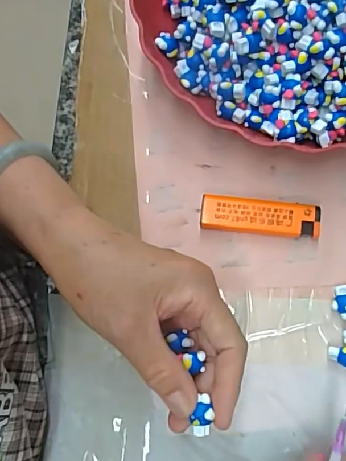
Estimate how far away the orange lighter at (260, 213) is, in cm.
30.7
